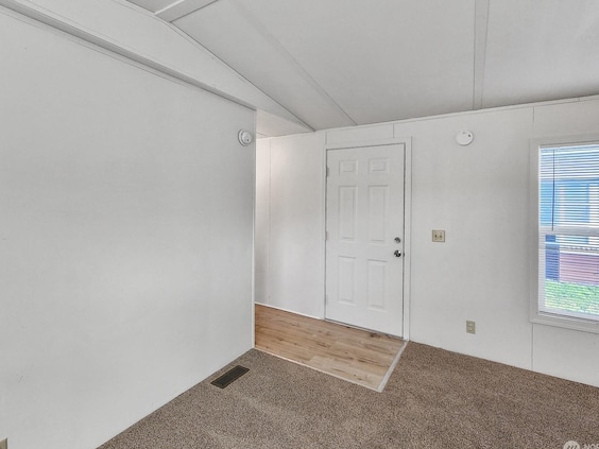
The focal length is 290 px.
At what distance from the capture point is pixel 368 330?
120 inches

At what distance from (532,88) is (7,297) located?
3294mm

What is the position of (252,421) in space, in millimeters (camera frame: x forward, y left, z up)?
(1818, 284, -1197)

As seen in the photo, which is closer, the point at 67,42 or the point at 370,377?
the point at 67,42

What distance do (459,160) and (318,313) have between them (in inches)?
85.1

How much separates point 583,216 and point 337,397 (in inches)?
87.2

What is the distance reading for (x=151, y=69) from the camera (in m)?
1.77

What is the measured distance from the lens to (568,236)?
213cm

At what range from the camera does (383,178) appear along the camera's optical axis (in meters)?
2.90

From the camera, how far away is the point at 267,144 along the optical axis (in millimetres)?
3618

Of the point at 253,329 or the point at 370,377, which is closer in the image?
the point at 370,377

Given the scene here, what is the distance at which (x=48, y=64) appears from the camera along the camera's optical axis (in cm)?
137

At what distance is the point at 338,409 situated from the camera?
1.91 metres

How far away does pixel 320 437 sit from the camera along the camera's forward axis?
169 centimetres

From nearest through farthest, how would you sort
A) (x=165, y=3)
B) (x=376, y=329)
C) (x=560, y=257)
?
(x=165, y=3) → (x=560, y=257) → (x=376, y=329)

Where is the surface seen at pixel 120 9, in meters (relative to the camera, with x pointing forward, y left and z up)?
(1.53, 0.95, 1.15)

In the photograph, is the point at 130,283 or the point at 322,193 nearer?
the point at 130,283

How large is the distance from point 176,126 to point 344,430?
7.08ft

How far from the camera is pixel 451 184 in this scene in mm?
2576

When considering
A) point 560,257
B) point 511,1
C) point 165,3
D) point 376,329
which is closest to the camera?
point 511,1

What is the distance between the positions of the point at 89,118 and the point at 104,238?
2.08 ft

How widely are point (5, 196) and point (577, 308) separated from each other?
139 inches

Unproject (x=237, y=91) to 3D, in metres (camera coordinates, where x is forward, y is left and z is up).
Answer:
(2.22, 0.48, 1.03)
